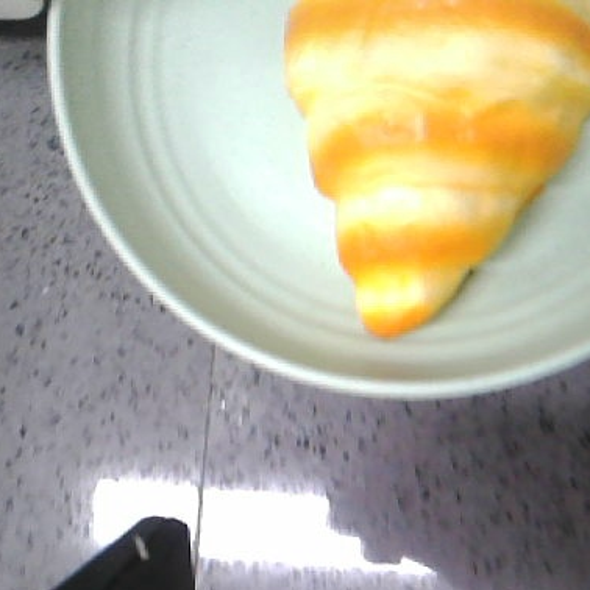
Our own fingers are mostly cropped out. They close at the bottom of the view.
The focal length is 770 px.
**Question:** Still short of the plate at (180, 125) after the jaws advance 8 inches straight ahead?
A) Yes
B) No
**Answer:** B) No

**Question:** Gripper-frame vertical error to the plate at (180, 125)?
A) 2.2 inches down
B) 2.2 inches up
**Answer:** B) 2.2 inches up

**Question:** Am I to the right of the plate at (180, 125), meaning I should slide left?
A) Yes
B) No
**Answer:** A) Yes

